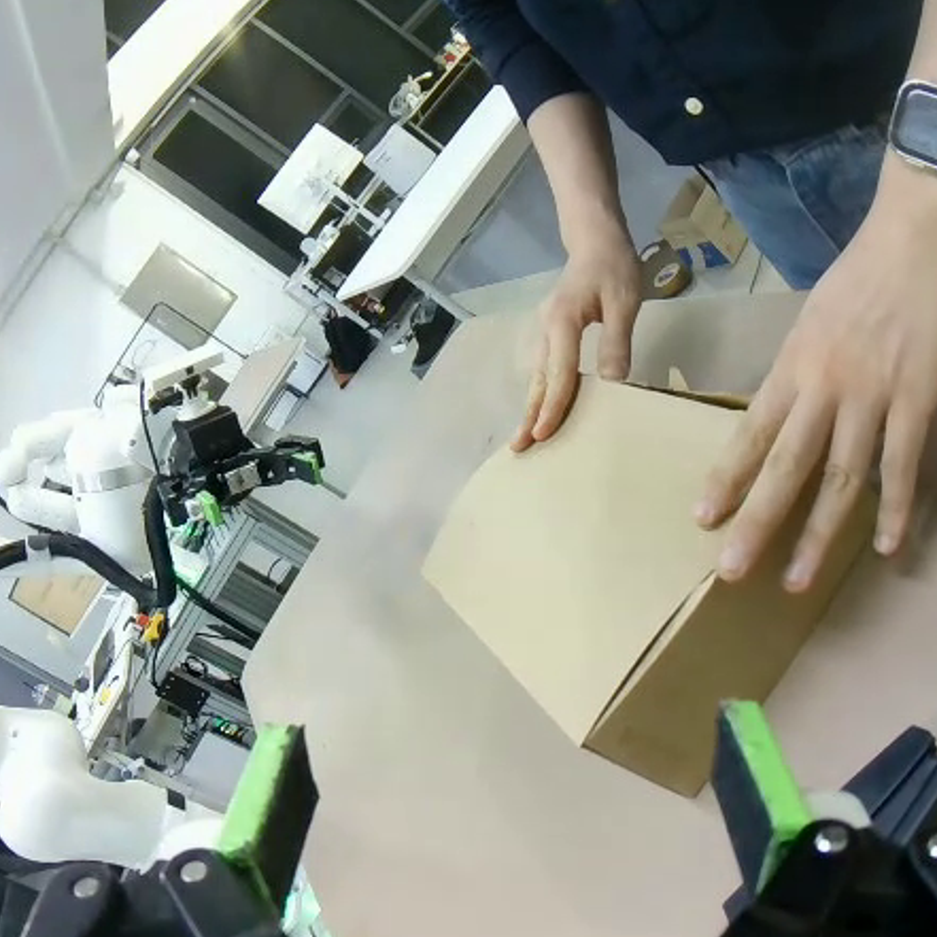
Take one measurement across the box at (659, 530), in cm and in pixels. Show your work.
Real span ~ 17.1 cm
Edge pixels: (538, 699), (739, 419)
Apparent span = sqrt((739 - 538)**2 + (699 - 419)**2) = 345 px
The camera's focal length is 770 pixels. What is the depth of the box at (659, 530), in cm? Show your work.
Distance = focal length * real span / apparent span = 770 * 17.1 / 345 = 38.2 cm
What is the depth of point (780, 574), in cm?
34.0
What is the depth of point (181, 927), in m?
0.087
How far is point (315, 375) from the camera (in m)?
5.243
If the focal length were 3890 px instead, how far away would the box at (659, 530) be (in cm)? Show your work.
Distance = focal length * real span / apparent span = 3890 * 17.1 / 345 = 192.8 cm
